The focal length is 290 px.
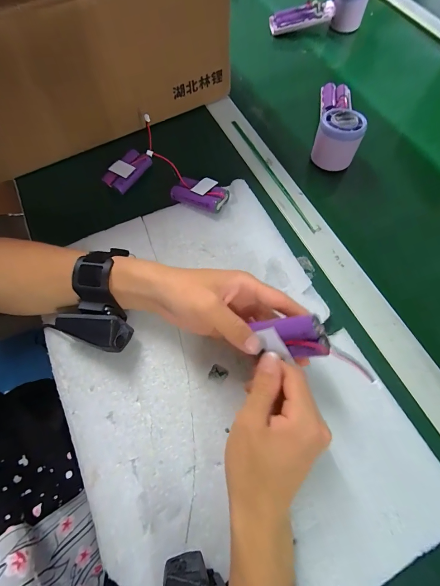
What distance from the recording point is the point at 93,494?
9.57 inches

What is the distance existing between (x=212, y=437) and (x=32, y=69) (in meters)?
0.406

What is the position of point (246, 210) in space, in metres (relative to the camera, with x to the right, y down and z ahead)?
(0.033, -0.102, 0.353)

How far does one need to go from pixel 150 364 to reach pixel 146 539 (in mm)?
139

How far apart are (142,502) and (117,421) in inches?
2.71

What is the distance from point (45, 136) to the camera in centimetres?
35.6

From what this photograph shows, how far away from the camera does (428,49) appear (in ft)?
1.806

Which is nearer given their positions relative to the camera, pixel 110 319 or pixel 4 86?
pixel 110 319

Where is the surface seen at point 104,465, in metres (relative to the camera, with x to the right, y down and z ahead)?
(-0.101, 0.151, 0.250)

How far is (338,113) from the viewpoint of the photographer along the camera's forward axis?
366 mm

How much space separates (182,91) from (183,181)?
15.0cm

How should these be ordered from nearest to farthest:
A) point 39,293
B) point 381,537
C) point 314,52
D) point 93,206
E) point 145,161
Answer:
point 381,537
point 39,293
point 145,161
point 93,206
point 314,52

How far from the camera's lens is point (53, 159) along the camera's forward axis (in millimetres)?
389

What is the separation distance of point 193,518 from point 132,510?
5.1 centimetres

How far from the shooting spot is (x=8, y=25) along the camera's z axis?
0.843 feet

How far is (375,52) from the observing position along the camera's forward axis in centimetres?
57.9

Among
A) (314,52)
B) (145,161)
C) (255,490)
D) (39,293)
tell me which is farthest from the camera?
(314,52)

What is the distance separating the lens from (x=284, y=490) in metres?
0.195

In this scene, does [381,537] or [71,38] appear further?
[71,38]

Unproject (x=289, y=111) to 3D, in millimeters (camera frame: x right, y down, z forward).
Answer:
(157, -411, 645)

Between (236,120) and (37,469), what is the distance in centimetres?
49.8

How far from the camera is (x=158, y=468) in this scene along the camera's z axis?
0.250 metres

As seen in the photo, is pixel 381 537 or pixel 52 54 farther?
pixel 52 54
